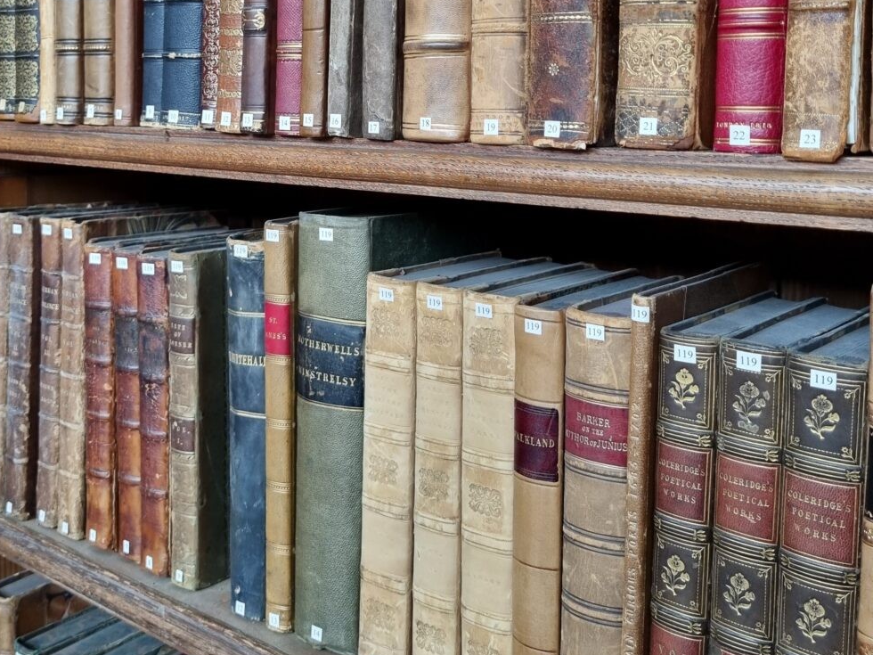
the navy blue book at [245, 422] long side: 7.1 inches
